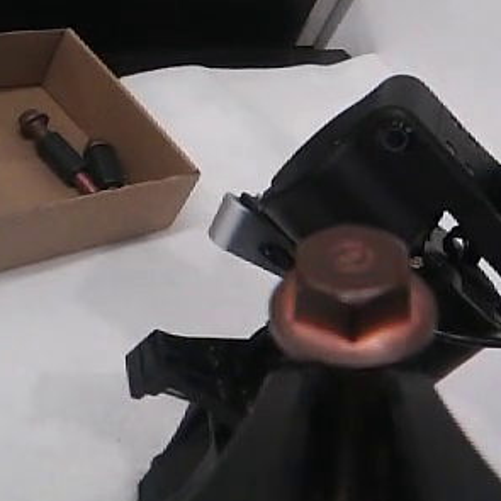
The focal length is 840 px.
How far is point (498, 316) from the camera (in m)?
0.332
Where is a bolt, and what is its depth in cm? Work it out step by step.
Location: (354, 318)
Endpoints: (275, 288), (437, 306)
Size in the image = √((437 - 275)² + (306 - 288)²) = 163 px
Actual size ≈ 1.9 cm
Distance = focal length × actual size / size in the image = 840 × 1.9 / 163 = 9.8 cm
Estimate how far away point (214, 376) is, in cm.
33.2
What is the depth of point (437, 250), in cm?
32.4
